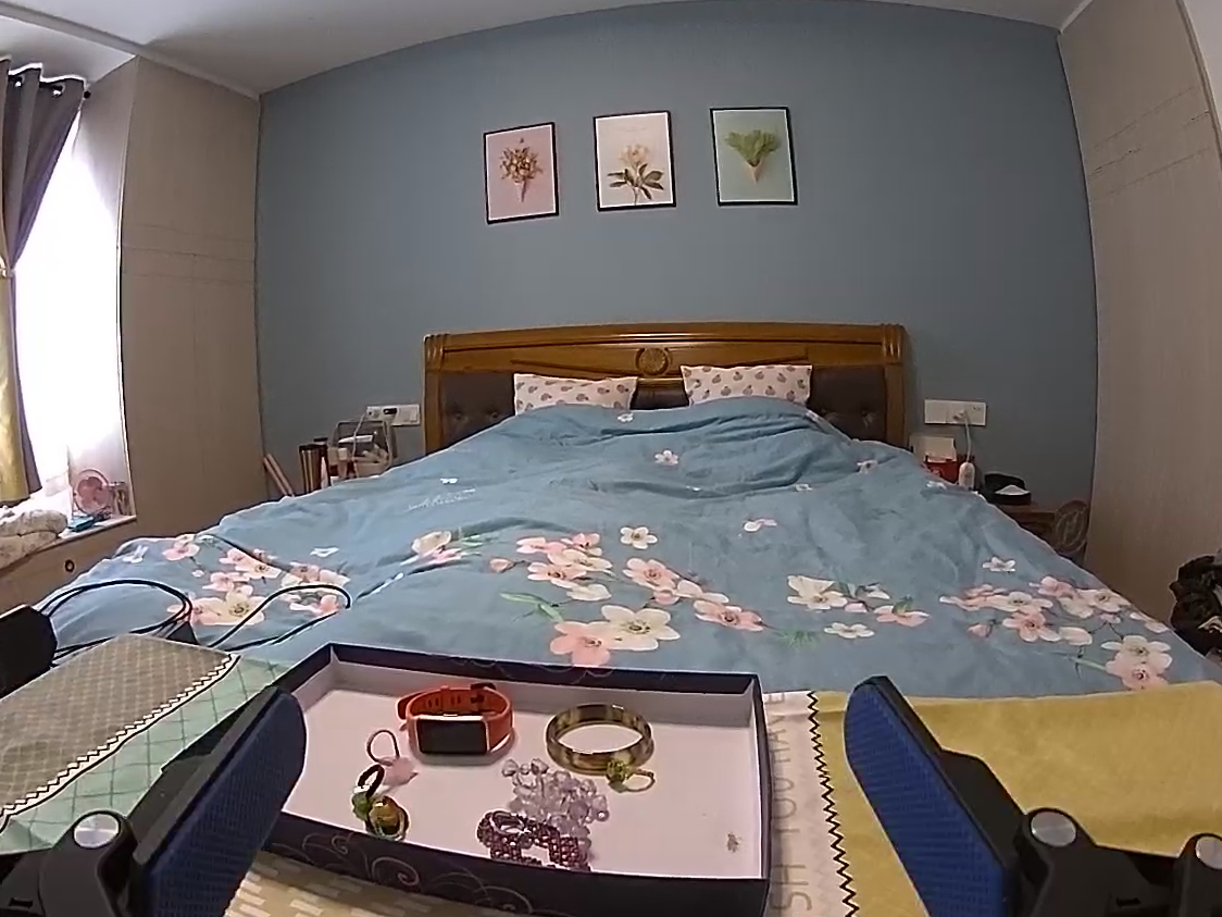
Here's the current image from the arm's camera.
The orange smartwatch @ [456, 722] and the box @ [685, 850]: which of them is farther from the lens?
orange smartwatch
